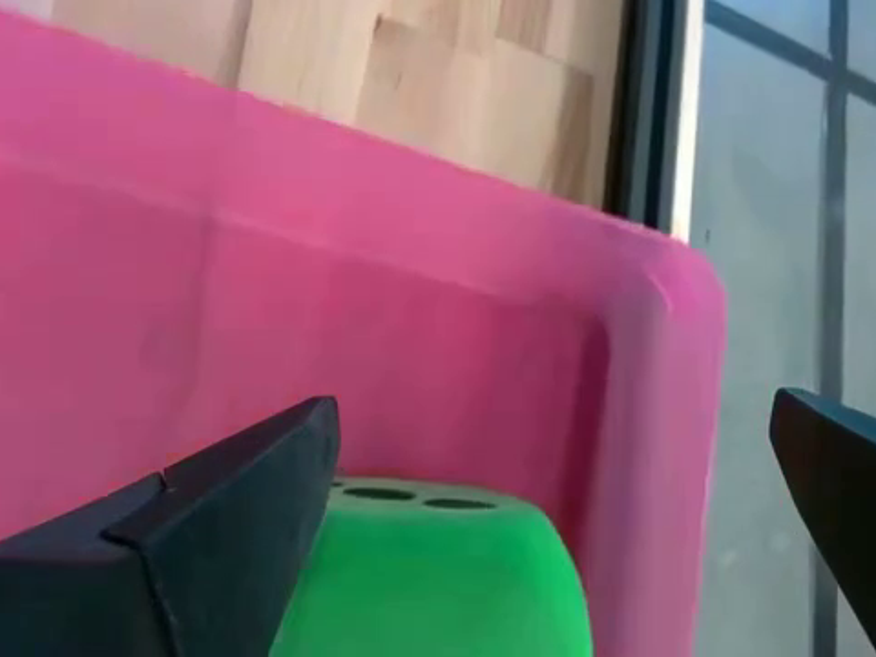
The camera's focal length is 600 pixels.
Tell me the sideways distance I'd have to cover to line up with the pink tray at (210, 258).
left by 0.102 m
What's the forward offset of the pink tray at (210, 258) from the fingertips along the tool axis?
0.080 m
